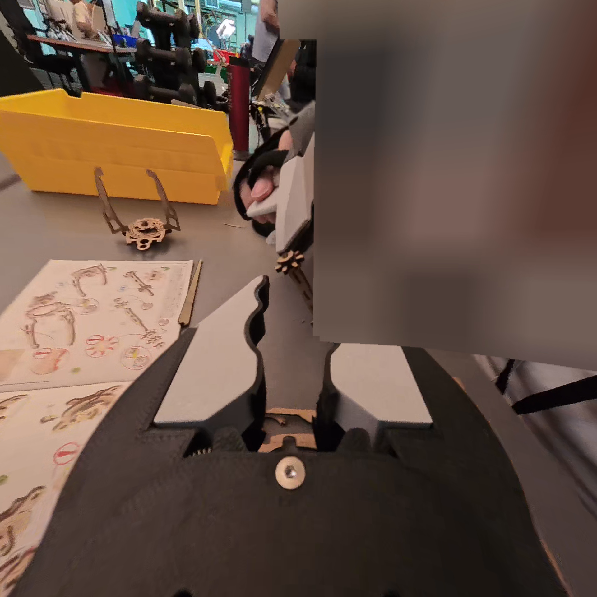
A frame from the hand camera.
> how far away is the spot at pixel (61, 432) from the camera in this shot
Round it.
0.14 m.
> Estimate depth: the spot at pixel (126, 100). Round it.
0.46 m.
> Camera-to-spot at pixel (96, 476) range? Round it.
0.05 m.
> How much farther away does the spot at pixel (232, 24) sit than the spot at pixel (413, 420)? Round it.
4.09 m.
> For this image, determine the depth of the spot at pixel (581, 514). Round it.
0.16 m.
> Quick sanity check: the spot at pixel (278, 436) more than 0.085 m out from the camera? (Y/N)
Y.
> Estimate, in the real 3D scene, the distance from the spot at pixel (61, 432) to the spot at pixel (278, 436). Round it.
0.13 m.
